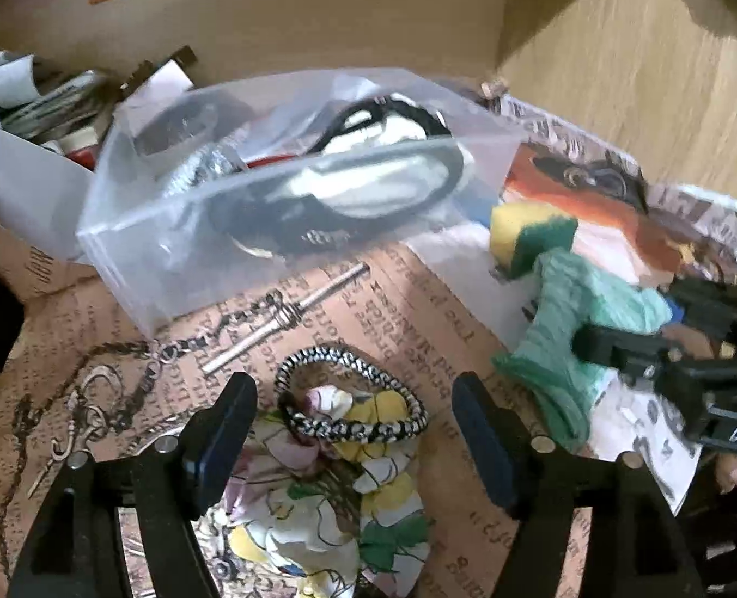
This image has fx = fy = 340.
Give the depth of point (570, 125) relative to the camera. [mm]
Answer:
334 millimeters, roughly.
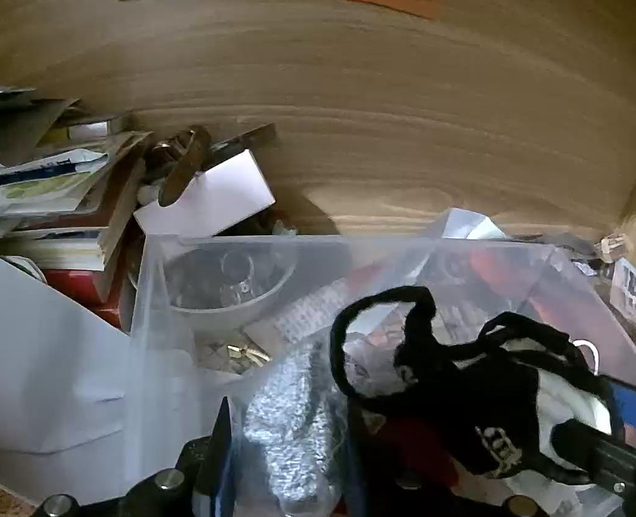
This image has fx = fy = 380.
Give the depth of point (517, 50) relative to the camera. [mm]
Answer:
234 millimeters, roughly.
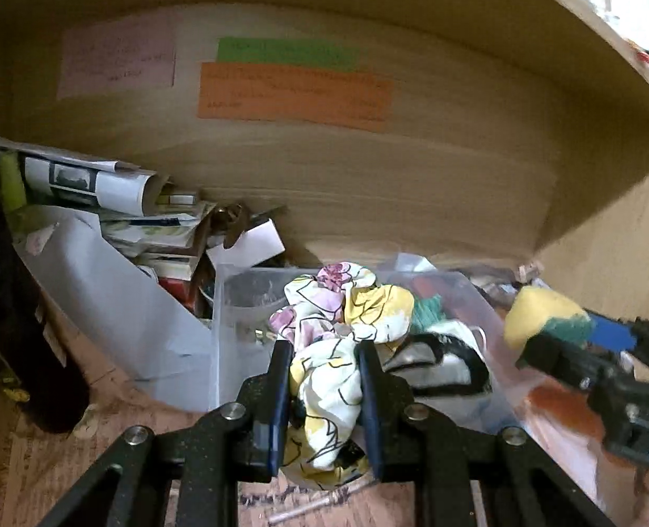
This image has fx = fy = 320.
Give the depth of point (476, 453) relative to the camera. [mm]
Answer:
63 millimeters, roughly.
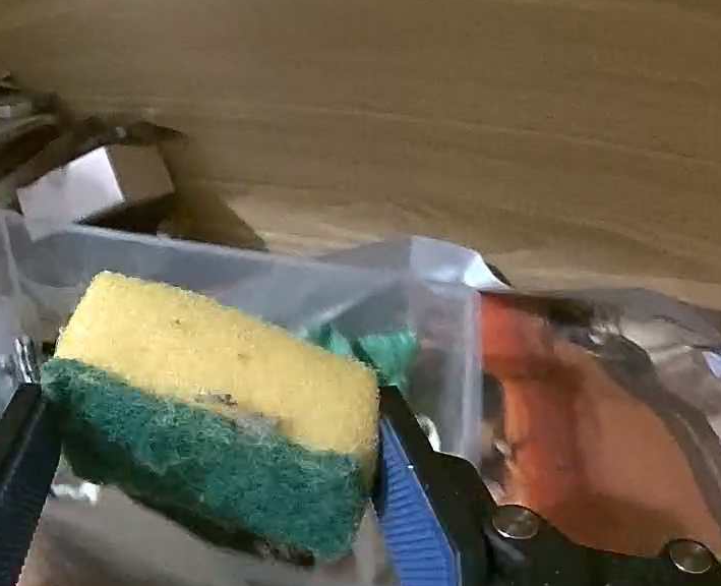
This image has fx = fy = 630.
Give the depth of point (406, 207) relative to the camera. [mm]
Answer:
378 millimeters, roughly.
